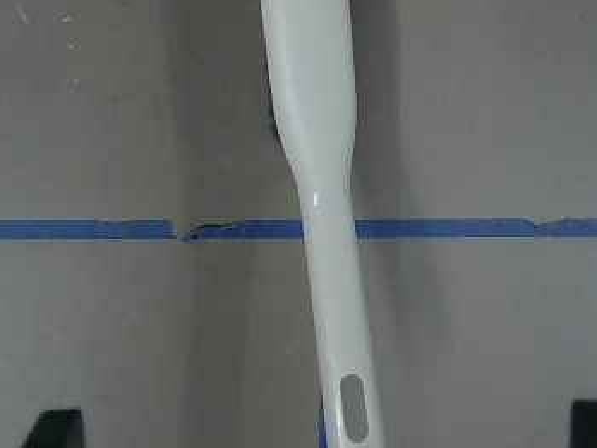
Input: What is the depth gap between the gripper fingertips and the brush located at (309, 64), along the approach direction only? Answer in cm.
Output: About 20.1 centimeters
